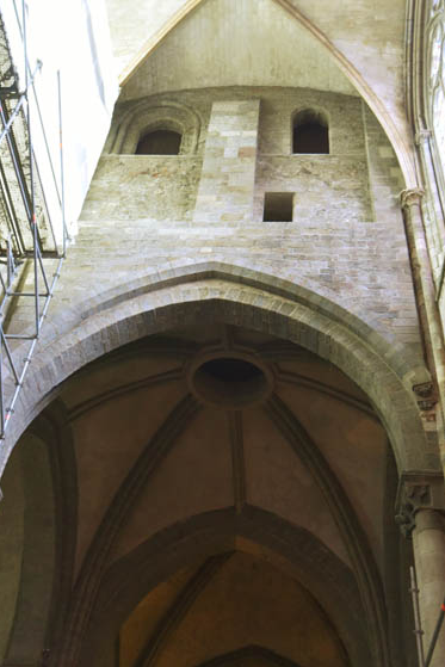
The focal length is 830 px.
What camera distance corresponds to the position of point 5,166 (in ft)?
27.8

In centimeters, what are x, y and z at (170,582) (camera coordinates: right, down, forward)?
(-100, 476, 1581)

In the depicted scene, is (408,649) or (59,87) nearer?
(59,87)

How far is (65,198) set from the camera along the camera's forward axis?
994 centimetres

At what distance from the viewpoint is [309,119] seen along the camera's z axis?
43.9 feet

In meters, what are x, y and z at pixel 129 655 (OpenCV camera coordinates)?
(-1.73, 5.99, 15.38)

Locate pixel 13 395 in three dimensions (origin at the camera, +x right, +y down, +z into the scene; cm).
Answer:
(-198, 59, 787)

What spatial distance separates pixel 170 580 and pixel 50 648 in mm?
4808

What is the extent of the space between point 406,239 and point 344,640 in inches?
230

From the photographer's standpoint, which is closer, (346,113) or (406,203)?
(406,203)

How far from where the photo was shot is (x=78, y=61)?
34.5 feet

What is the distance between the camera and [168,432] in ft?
43.2

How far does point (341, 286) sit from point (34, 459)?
5330 mm

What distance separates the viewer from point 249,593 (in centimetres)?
1657

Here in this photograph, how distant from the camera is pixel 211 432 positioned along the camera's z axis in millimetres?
13401

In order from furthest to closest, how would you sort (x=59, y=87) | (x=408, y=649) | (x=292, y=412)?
1. (x=292, y=412)
2. (x=408, y=649)
3. (x=59, y=87)

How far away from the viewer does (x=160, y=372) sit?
12679 mm

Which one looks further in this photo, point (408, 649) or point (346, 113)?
point (346, 113)

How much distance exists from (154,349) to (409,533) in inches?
229

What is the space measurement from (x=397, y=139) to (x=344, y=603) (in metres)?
6.56

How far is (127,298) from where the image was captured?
9.41m

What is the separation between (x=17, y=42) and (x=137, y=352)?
210 inches

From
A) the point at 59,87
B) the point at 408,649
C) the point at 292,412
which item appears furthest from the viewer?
the point at 292,412
